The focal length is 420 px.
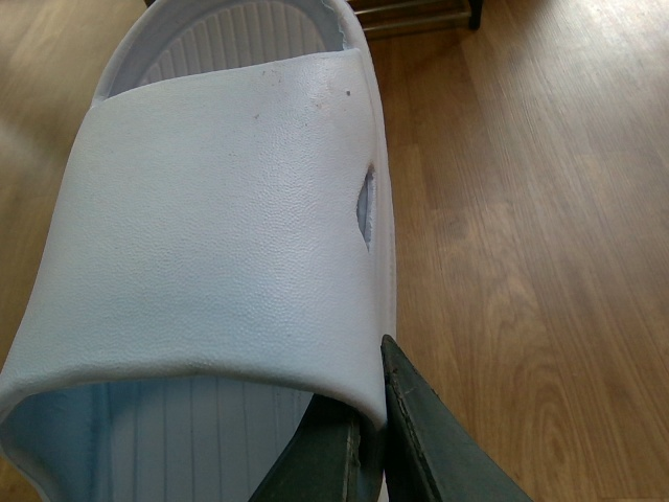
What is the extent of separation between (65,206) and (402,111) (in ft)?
2.265

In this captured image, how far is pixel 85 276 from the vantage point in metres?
0.076

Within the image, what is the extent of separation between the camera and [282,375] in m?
0.064

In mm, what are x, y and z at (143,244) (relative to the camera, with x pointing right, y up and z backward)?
(-35, 2, -76)

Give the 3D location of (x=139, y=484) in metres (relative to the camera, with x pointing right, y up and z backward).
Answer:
(-0.053, -0.062, -0.111)

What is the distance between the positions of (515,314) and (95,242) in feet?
1.670

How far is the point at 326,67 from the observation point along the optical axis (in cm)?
9.6

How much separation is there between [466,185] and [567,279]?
0.189 metres

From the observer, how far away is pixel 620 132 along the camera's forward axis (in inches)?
24.39

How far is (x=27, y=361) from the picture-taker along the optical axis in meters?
0.071

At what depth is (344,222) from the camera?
82 mm

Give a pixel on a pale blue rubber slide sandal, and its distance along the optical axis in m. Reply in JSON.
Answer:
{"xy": [218, 229], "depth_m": 0.076}

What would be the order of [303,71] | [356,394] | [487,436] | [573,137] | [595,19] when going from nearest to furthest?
1. [356,394]
2. [303,71]
3. [487,436]
4. [573,137]
5. [595,19]

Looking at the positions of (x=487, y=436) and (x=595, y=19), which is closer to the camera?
(x=487, y=436)

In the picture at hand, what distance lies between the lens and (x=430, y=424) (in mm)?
68

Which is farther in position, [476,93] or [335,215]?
[476,93]

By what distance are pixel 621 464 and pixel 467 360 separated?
0.571 feet

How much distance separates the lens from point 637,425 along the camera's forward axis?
430 mm
